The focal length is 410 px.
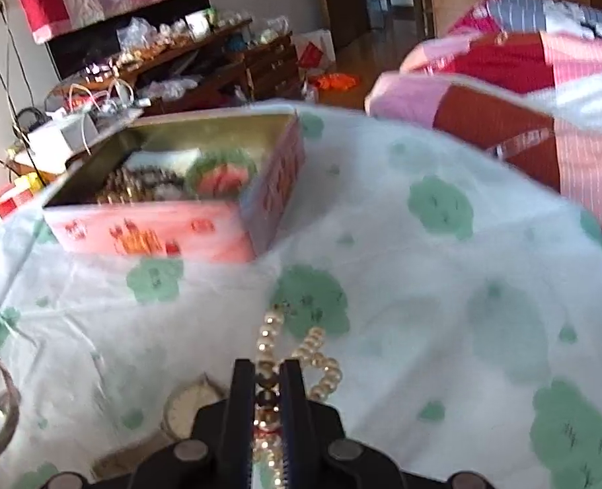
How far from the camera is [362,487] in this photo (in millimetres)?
60

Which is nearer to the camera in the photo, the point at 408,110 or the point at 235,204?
the point at 235,204

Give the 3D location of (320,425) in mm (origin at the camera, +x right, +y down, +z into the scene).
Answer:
(5, 39, 81)

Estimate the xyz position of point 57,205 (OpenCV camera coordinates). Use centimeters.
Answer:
(-21.8, -3.9, 31.7)

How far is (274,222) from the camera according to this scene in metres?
0.293

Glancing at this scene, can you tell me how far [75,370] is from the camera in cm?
21.7

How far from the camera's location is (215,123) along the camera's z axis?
1.256ft

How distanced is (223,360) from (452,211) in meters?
0.183

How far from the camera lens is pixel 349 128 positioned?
1.300 feet

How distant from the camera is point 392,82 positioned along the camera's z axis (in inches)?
25.00

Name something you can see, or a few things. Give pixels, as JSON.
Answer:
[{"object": "pearl necklace", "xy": [315, 357]}]

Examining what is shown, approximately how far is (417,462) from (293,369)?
3.47 inches

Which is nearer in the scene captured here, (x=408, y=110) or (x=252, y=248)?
(x=252, y=248)

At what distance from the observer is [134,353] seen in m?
0.224

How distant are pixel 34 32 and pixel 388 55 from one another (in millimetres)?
2533

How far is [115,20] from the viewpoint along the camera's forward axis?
1.374 metres

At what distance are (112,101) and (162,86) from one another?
0.724 feet

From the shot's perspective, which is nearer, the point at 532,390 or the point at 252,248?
the point at 532,390
